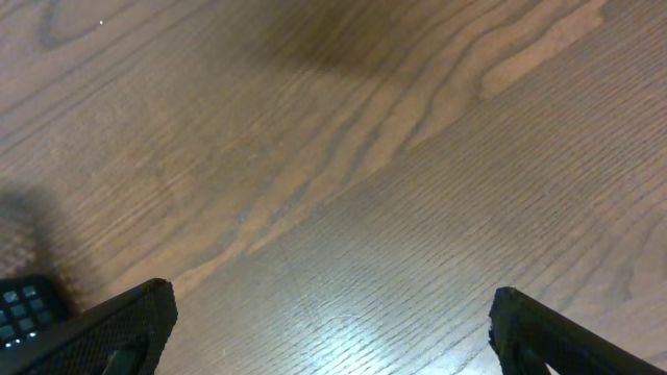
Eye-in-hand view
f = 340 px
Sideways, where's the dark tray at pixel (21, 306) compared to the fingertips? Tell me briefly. 242 mm to the left, more or less.
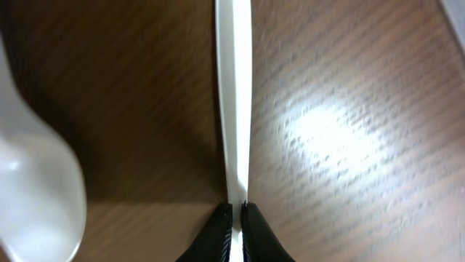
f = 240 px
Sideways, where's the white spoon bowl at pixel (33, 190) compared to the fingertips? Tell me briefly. 70 mm to the left, more or less.
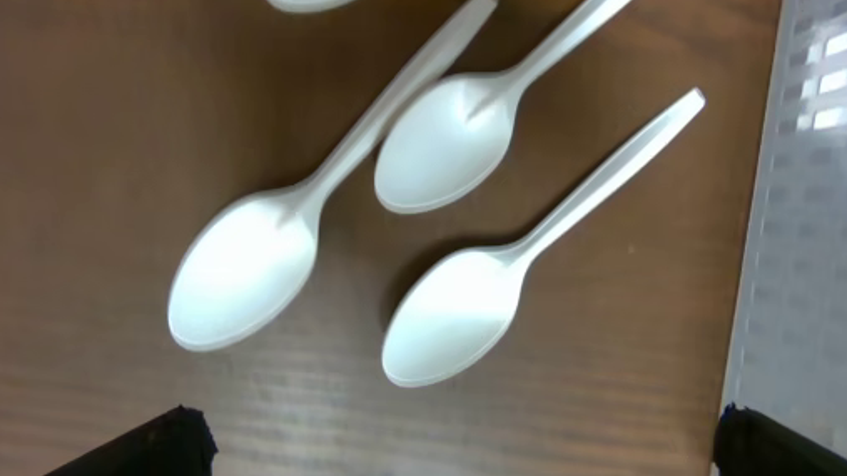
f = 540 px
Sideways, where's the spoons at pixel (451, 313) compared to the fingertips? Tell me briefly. 2 mm to the left, more or less.
